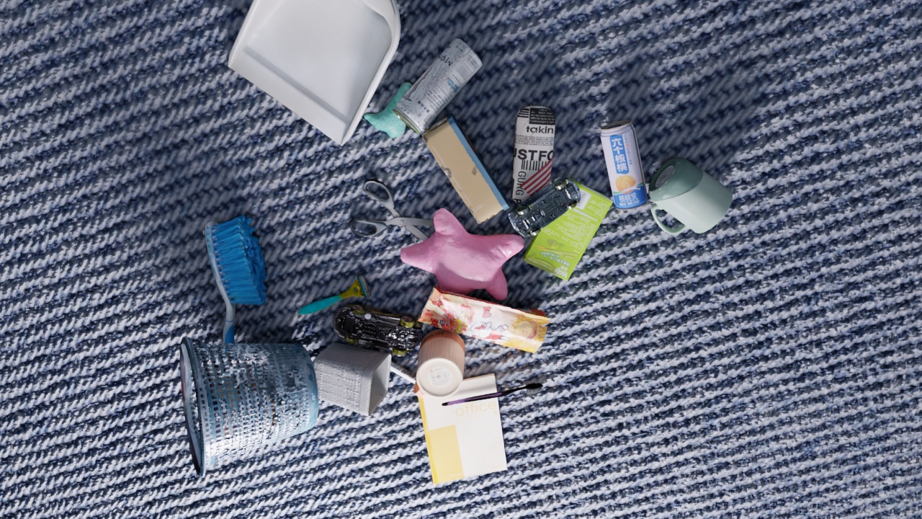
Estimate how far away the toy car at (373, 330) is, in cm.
115.7
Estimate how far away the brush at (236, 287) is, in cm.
114.7
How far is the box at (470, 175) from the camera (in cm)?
104.1
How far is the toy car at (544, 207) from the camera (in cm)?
105.3
